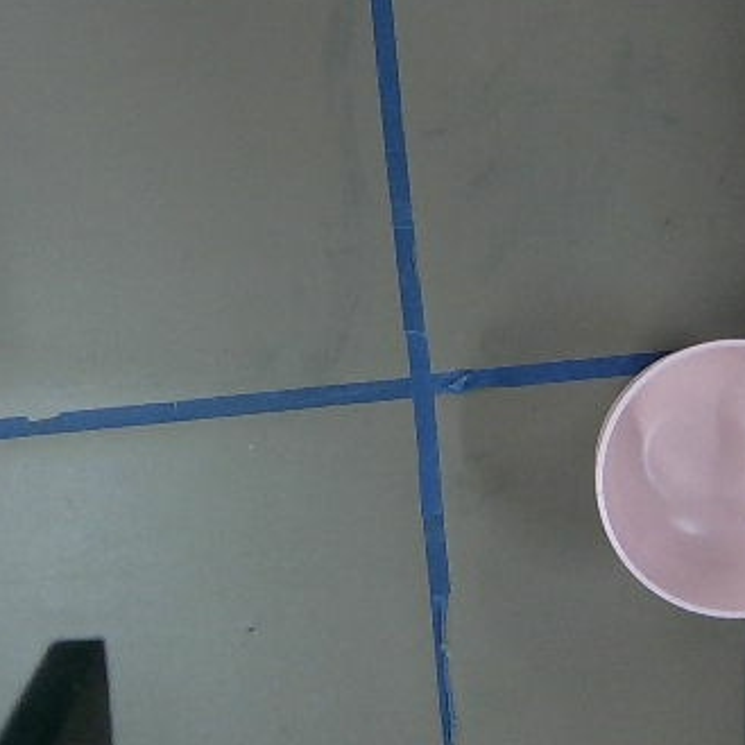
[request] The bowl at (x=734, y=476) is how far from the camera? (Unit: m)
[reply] 0.494 meters.
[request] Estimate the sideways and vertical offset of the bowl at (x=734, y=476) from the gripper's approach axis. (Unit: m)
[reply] Right 0.168 meters, then down 0.069 meters.
